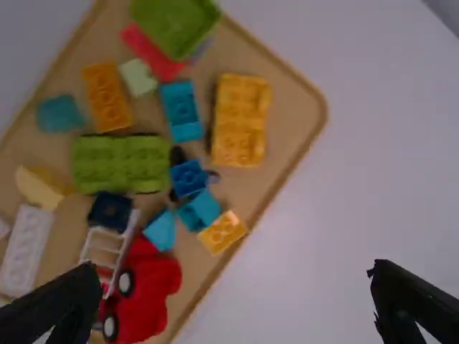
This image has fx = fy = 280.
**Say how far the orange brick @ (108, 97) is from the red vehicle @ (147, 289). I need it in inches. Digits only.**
8

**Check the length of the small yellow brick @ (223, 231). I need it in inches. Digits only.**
2

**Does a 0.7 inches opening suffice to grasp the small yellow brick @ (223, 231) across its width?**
Nope.

